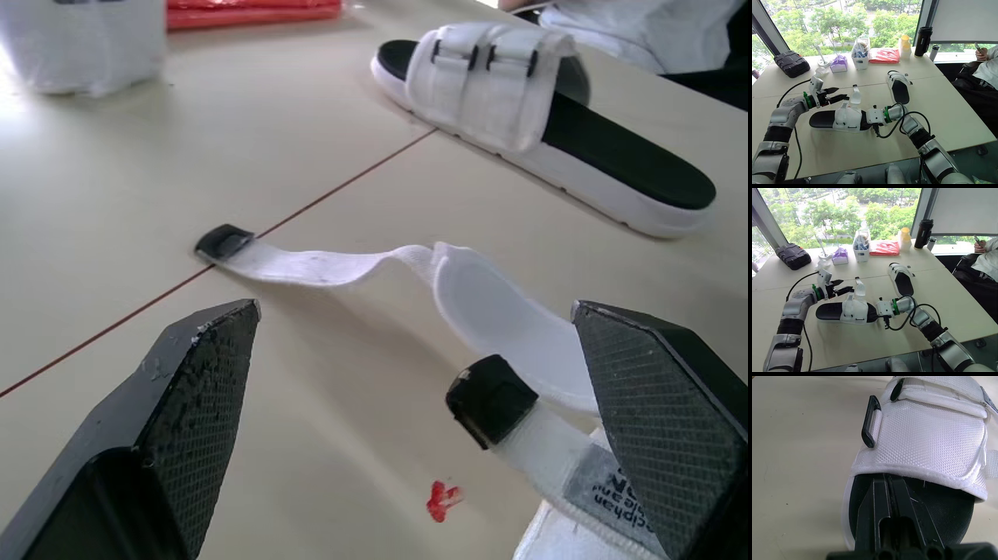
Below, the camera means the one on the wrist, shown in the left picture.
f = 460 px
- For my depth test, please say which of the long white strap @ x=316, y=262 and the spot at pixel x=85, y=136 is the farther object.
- Of the long white strap @ x=316, y=262 and the spot at pixel x=85, y=136, the one with the larger depth is the spot at pixel x=85, y=136.
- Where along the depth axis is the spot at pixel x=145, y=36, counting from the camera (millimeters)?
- Relative to the camera, the spot at pixel x=145, y=36 sits at a depth of 277 millimeters.
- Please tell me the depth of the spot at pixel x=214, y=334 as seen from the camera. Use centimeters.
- The spot at pixel x=214, y=334 has a depth from the camera of 7.8 centimeters.
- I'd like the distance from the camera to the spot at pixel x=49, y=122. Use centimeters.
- From where the picture was taken, the spot at pixel x=49, y=122 is about 25.3 centimeters away.
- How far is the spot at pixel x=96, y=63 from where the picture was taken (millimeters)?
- The spot at pixel x=96, y=63 is at a depth of 265 millimeters.
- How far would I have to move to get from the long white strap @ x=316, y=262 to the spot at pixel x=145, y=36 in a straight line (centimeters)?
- The straight-line distance between the long white strap @ x=316, y=262 and the spot at pixel x=145, y=36 is 19.4 centimeters.
